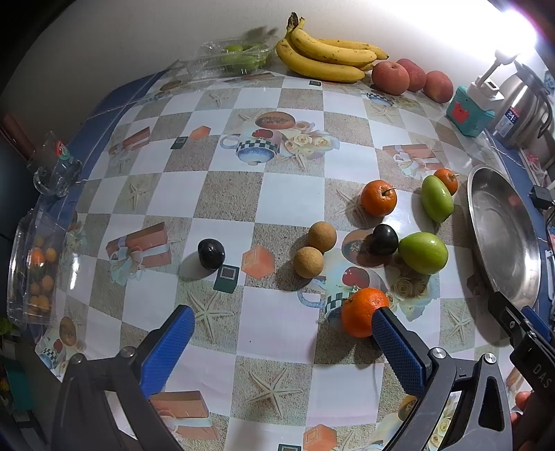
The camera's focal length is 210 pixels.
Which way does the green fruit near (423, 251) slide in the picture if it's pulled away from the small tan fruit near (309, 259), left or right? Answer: Right.
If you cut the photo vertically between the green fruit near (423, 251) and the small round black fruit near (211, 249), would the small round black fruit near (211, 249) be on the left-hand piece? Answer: Yes.
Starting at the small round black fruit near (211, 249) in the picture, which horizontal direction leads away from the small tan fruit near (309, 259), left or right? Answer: Left.
